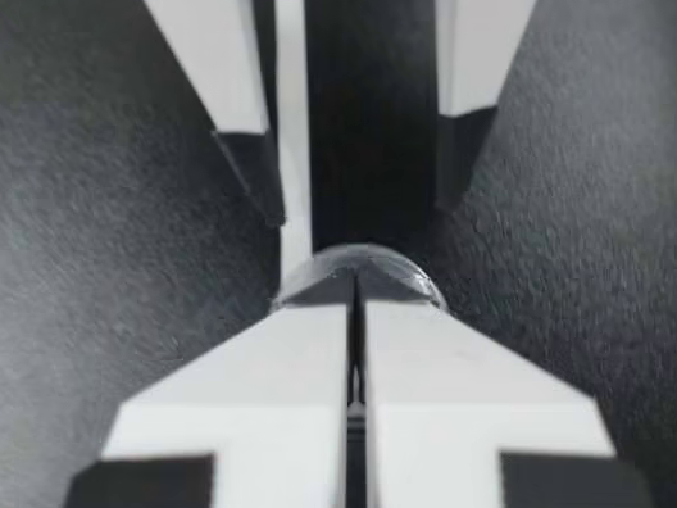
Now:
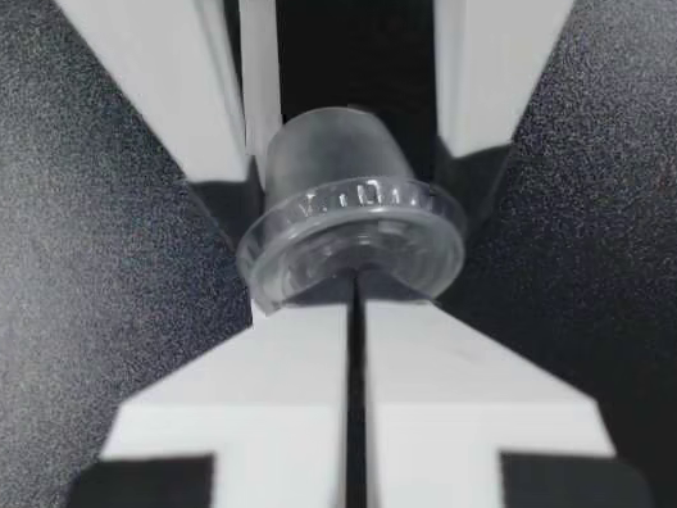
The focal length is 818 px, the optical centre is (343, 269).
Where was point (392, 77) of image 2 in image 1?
[402, 197]
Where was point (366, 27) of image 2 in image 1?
[381, 158]
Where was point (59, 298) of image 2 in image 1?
[133, 364]
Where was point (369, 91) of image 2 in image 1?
[384, 207]
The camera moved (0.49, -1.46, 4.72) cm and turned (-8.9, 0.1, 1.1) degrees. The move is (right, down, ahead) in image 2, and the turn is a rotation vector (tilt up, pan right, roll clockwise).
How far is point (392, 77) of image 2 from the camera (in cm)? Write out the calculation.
In image 1: (402, 197)
Lens distortion: small
Without the rotation = (402, 197) rotated by (8.9, -0.1, -1.1) degrees = (399, 65)
Disparity in y = 65 - 77 = -12 px
Pixels from centre = 65 - 269 = -204 px
Depth = (focal length × move down - pixels from centre × move ahead) / disparity = (818 × (-1.46) - (-204) × 4.72) / (-12) = (-1194.28 - (-962.88)) / (-12) = -231.4 / (-12) = 19.3 cm
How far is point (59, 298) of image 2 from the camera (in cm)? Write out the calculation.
In image 1: (133, 364)
Lens distortion: small
Without the rotation = (133, 364) rotated by (8.9, -0.1, -1.1) degrees = (133, 241)
Disparity in x = 133 - 59 = 74 px
Pixels from centre = 133 - 343 = -210 px
Depth = (focal length × move right - pixels from centre × move ahead) / disparity = (818 × 0.49 - (-210) × 4.72) / 74 = (400.82 - (-991.2)) / 74 = 1392.02 / 74 = 18.8 cm
